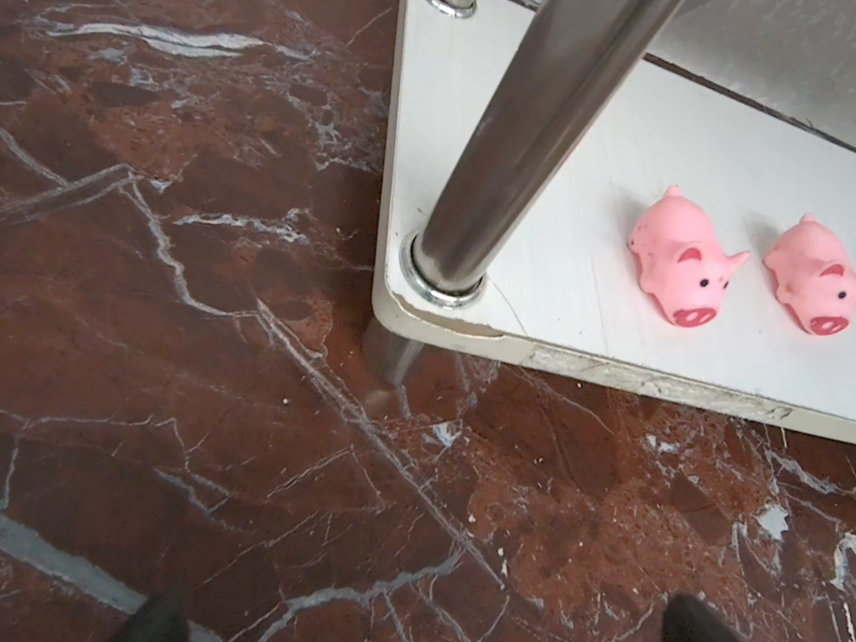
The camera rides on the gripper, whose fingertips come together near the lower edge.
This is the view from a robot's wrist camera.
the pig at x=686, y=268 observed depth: 8.3 inches
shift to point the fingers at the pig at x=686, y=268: 3.7 inches right, then 0.0 inches up
